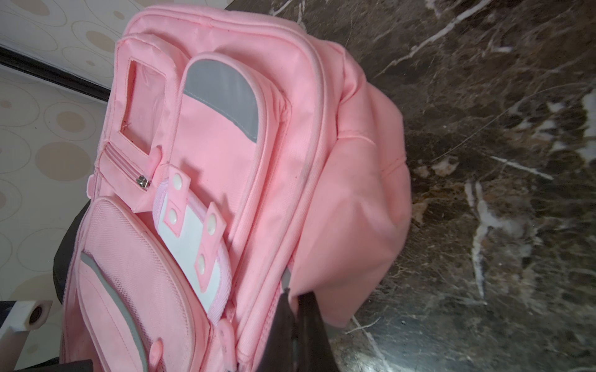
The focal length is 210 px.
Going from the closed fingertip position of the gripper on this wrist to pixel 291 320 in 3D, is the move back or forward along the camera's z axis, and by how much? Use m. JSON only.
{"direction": "back", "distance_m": 0.020}

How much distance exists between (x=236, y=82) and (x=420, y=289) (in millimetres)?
185

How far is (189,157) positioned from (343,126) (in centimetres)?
12.0

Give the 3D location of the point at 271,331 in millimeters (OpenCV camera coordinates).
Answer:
(-9, 47, 71)

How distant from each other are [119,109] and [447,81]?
0.318m

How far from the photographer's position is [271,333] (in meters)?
0.070

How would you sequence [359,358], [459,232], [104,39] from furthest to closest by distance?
[104,39]
[359,358]
[459,232]

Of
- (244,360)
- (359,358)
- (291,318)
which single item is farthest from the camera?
(359,358)

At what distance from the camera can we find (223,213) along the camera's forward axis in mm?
138

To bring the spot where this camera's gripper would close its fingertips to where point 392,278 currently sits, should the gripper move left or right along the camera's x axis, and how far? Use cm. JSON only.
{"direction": "right", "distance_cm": 7.6}

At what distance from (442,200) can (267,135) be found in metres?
0.136

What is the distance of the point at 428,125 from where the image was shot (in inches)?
6.59

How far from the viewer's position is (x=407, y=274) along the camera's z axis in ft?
0.532

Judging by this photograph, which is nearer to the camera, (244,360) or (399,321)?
(244,360)

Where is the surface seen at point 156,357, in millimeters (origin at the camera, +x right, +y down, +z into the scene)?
(-122, 141, 181)

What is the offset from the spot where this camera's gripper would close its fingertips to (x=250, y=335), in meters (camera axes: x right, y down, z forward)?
(-0.026, 0.028, 0.021)

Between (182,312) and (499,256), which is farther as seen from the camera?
(182,312)

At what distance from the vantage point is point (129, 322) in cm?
20.2

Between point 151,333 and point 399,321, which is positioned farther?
point 151,333

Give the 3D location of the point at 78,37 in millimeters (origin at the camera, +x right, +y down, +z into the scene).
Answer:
(-509, -321, 486)

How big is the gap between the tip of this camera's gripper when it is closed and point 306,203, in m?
0.043

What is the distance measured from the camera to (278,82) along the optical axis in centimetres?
12.1

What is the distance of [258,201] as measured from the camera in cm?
12.0

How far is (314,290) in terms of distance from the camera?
8.0 centimetres

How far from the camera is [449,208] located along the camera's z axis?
0.153 metres

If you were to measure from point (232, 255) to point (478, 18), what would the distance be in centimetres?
23.9

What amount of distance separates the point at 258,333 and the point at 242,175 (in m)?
0.082
